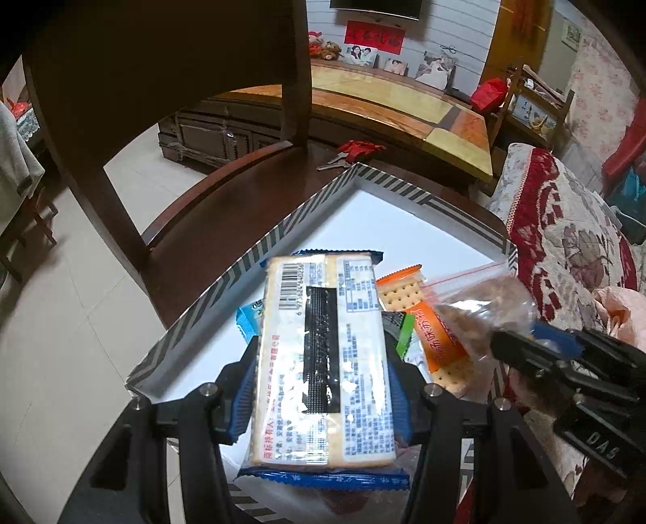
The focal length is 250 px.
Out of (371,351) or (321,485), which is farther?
(371,351)

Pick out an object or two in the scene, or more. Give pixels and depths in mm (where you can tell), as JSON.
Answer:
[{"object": "pale tiled floor", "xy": [60, 322]}, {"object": "long low cabinet", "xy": [403, 108], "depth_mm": 541}, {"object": "red banner", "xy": [373, 36]}]

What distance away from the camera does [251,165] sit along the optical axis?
32.6 cm

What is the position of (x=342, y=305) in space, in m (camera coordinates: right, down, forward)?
(0.010, 0.013, 0.111)

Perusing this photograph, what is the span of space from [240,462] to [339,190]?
27.5 cm

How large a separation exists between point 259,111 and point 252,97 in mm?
59

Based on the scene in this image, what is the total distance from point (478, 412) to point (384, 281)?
0.144 meters

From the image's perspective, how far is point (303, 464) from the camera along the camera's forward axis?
0.070 meters

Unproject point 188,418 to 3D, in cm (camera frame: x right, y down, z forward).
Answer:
(-4.0, 4.3, 6.0)

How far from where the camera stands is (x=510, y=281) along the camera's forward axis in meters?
0.123

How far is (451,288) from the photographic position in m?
0.129

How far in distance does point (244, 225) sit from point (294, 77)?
9.44 inches

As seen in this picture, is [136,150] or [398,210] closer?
[398,210]

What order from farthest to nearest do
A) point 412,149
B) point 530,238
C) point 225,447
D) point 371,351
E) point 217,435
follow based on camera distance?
point 412,149
point 530,238
point 225,447
point 371,351
point 217,435

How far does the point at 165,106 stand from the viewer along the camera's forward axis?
166 mm

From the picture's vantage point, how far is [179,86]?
0.165 meters

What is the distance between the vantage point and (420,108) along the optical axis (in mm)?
579

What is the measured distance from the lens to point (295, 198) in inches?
11.32
